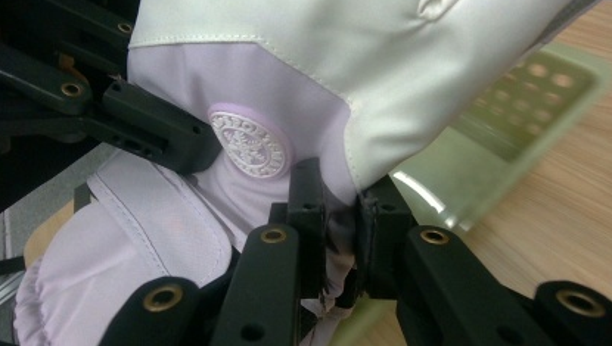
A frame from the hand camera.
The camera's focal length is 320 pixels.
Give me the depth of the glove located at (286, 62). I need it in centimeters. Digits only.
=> 7.9
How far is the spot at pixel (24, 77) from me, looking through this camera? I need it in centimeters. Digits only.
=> 8.7
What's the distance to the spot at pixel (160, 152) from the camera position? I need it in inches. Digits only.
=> 3.6
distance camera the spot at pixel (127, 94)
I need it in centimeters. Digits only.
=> 10.1
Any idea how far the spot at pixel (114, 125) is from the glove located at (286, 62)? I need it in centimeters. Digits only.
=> 6.2
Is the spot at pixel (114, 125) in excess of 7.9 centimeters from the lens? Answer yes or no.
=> yes
